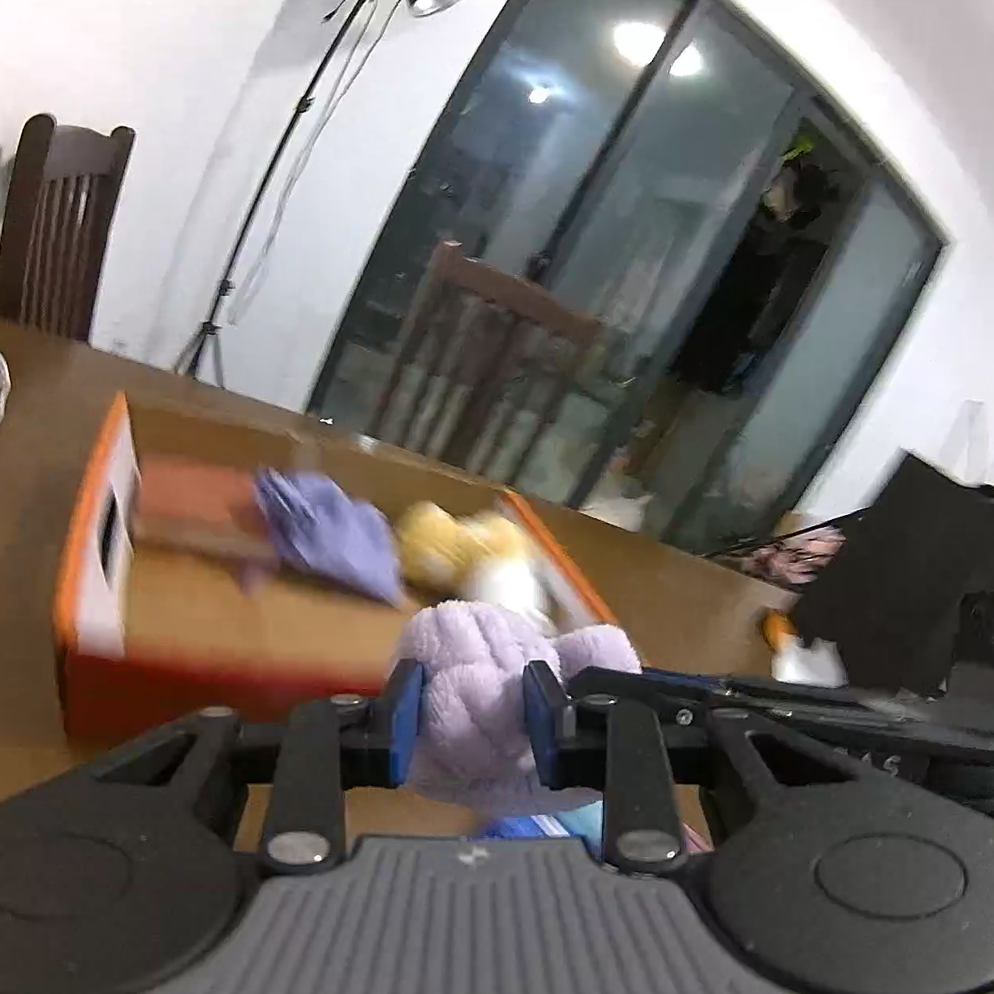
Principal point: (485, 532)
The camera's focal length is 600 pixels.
so where's the lilac pouch relative to the camera? x, y, z please, in m, axes x right, y down, z forward.
[-0.092, 0.005, 0.379]
